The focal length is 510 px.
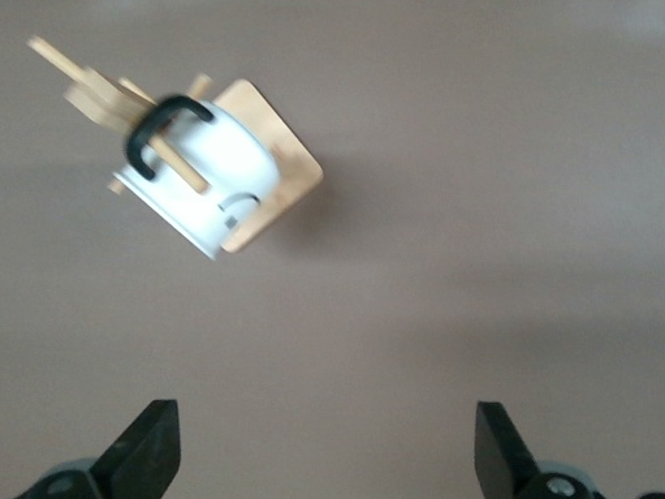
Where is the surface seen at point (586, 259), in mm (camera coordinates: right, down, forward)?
(319, 13, 616)

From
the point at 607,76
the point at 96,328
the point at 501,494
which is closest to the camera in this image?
the point at 501,494

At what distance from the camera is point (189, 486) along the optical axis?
2.201ft

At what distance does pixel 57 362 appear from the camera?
2.234 ft

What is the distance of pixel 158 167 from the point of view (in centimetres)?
35.4

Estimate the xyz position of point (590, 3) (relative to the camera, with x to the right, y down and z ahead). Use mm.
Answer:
(324, -309, 605)

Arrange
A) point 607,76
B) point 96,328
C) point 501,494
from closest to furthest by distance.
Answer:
point 501,494, point 607,76, point 96,328

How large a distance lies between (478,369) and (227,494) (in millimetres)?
363

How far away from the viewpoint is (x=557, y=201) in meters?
0.62

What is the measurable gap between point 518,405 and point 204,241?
467 mm

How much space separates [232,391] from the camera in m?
0.66

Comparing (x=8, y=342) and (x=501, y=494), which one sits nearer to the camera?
(x=501, y=494)

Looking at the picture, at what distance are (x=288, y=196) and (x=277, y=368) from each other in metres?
0.22

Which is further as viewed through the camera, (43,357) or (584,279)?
(43,357)

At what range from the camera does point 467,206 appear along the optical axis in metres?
0.63

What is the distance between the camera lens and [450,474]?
640mm

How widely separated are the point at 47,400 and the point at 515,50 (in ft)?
2.48

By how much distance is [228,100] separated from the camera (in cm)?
64.1

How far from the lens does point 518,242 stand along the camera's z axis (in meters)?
0.62

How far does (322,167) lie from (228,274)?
0.18m

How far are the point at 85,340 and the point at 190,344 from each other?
0.14 meters

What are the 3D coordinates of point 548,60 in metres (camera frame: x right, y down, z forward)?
(0.272, -0.238, 0.612)

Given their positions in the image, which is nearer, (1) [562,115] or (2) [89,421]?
(1) [562,115]
